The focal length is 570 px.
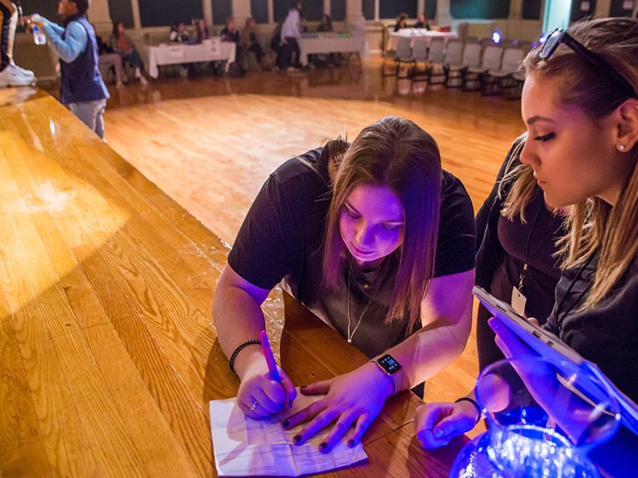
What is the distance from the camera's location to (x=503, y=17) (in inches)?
576

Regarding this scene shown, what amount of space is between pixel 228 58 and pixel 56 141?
7.94 meters

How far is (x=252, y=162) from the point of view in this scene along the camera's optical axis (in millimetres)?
5729

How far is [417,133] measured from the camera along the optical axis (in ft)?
3.77

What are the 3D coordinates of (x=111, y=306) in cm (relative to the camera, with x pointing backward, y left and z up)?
(-158, 56, -18)

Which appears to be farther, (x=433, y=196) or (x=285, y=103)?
(x=285, y=103)

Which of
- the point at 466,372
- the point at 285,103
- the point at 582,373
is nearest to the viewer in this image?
the point at 582,373

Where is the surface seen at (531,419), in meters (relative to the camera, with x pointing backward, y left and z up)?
(-0.74, -0.28, -0.24)

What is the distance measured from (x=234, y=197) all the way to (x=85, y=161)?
161 cm

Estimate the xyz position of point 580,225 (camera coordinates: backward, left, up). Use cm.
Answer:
(-108, -52, 3)

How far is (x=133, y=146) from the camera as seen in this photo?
6378 mm

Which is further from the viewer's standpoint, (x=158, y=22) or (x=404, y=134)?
(x=158, y=22)

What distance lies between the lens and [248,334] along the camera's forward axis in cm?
127

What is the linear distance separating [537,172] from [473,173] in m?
4.38

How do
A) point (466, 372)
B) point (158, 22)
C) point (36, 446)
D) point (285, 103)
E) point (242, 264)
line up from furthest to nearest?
point (158, 22) → point (285, 103) → point (466, 372) → point (242, 264) → point (36, 446)

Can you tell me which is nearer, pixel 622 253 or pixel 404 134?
pixel 622 253

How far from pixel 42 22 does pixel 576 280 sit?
4738mm

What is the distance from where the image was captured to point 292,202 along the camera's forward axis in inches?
51.8

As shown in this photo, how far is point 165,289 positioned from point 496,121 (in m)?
6.37

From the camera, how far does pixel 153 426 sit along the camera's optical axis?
1.12 metres

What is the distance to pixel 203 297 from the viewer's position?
5.26ft

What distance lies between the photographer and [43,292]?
1.69 metres

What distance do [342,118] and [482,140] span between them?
2.04 meters
